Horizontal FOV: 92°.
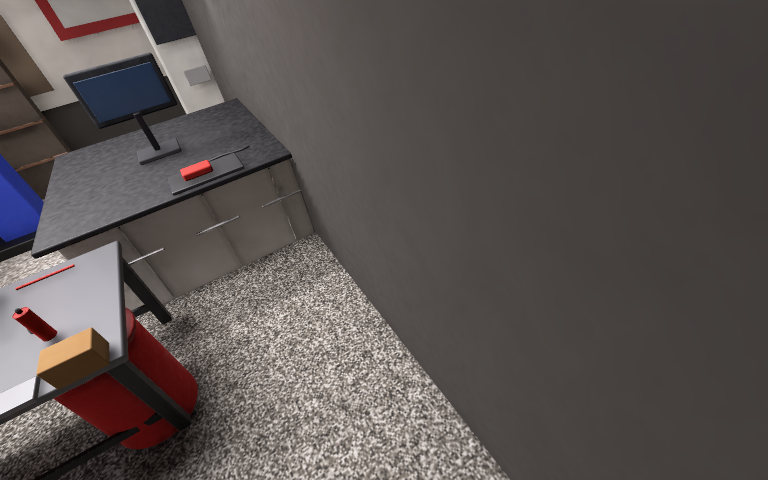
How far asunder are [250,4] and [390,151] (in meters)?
1.487

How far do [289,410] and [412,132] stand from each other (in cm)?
194.5

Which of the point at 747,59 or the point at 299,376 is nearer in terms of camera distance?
the point at 747,59

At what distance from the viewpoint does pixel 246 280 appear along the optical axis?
3278mm

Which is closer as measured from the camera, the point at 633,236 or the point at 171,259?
the point at 633,236

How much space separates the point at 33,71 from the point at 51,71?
0.177 metres

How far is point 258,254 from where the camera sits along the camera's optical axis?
134.98 inches

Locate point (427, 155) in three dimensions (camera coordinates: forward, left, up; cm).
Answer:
(119.2, -14.0, 27.2)

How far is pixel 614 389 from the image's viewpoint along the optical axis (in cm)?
91.9

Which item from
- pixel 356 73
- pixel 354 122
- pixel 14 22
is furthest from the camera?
pixel 14 22

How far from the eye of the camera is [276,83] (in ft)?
7.950

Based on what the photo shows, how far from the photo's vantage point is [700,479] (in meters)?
0.808

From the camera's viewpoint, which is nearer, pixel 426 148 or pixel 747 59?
pixel 747 59

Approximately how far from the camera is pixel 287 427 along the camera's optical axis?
2259 millimetres

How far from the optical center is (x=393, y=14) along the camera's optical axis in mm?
1018

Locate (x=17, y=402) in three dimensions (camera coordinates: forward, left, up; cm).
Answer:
(163.2, 161.5, -71.6)

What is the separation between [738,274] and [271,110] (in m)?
2.959

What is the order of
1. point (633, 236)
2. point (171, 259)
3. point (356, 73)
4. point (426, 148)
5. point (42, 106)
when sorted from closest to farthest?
point (633, 236) < point (426, 148) < point (356, 73) < point (171, 259) < point (42, 106)

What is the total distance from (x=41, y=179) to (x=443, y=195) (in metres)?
6.016

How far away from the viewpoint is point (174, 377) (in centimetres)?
226.2

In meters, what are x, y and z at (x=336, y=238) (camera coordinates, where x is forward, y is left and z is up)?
(2.947, 0.378, 0.012)

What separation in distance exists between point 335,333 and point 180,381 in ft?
3.351

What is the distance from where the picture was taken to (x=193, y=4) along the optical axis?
3.934m
